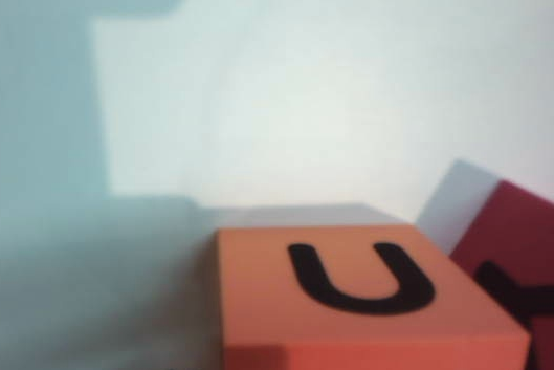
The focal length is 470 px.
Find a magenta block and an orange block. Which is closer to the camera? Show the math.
Magenta block: pixel (512, 263), depth ~ 10.7 cm
Orange block: pixel (366, 336), depth ~ 7.7 cm
Compare the depths: 7.7 < 10.7
Closer: orange block
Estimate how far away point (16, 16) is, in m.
0.11
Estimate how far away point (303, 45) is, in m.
0.11
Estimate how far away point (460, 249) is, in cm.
12.6
